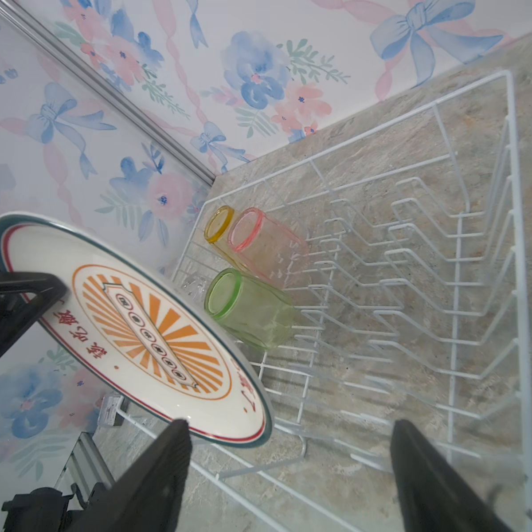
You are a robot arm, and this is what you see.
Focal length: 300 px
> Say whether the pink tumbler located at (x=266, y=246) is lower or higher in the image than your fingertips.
In the image, the pink tumbler located at (x=266, y=246) appears higher than the fingertips.
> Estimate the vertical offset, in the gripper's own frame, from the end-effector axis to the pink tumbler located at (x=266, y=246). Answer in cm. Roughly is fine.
Shift 7 centimeters down.
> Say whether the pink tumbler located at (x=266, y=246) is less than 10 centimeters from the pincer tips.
No
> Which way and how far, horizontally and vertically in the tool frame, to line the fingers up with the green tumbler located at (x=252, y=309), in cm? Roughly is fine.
Shift 4 centimeters left and 11 centimeters down.
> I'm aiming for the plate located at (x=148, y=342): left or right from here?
The answer is left.
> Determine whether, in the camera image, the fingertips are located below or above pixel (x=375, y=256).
In the camera image, the fingertips are below pixel (x=375, y=256).
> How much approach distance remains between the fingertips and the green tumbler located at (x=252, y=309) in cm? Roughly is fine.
Looks like 23 centimeters.
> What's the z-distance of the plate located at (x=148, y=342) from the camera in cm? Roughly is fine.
It's about 18 centimeters away.
